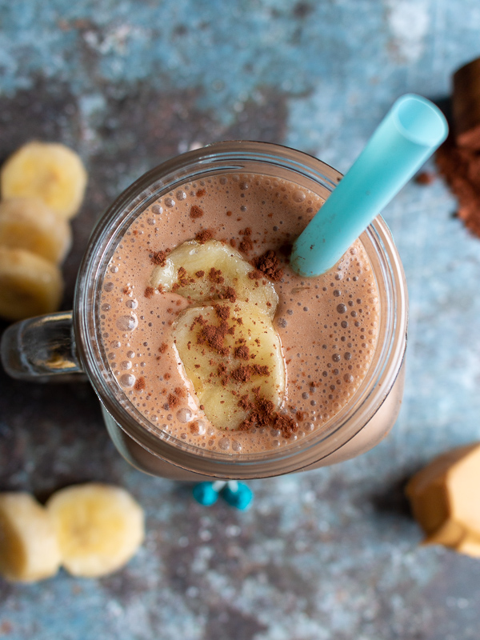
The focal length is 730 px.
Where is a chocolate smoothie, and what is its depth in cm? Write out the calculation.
Pixel: (299, 317)
Edges: (117, 247), (362, 379)
Size in the image = √((362 − 117)² + (379 − 247)²) = 278 px
True size ≈ 6.7 cm
Distance = focal length × true size ÷ size in the image = 730 × 6.7 ÷ 278 = 17.6 cm
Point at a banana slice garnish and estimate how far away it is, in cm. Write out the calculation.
Pixel: (214, 275)
Edges: (156, 267), (276, 293)
Size in the image = √((276 − 156)² + (293 − 267)²) = 123 px
True size ≈ 2.9 cm
Distance = focal length × true size ÷ size in the image = 730 × 2.9 ÷ 123 = 17.2 cm
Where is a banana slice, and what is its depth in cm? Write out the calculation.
Pixel: (230, 360)
Edges: (206, 307), (251, 411)
Size in the image = √((251 − 206)² + (411 − 307)²) = 113 px
True size ≈ 2.6 cm
Distance = focal length × true size ÷ size in the image = 730 × 2.6 ÷ 113 = 16.8 cm
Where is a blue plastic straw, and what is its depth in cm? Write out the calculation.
Pixel: (370, 183)
Edges: (298, 273), (433, 105)
Size in the image = √((433 − 298)² + (273 − 105)²) = 216 px
True size ≈ 4.0 cm
Distance = focal length × true size ÷ size in the image = 730 × 4.0 ÷ 216 = 13.5 cm
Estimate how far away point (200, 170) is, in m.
0.181
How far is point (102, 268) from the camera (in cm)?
17.7
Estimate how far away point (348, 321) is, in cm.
17.7
